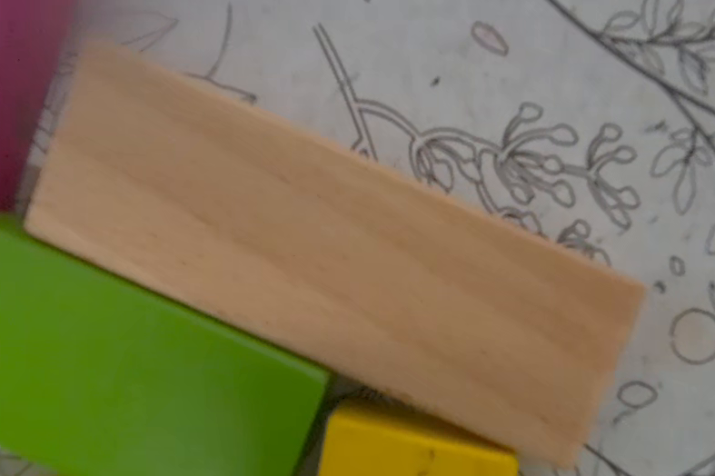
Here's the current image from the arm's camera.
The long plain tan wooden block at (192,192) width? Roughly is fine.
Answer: It's about 1 inch across.
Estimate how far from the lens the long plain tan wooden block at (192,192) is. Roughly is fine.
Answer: Somewhere near 4 inches.
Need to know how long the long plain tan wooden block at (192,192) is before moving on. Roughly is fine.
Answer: It's 4 inches long.
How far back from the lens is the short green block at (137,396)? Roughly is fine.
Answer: The depth is 4 inches.
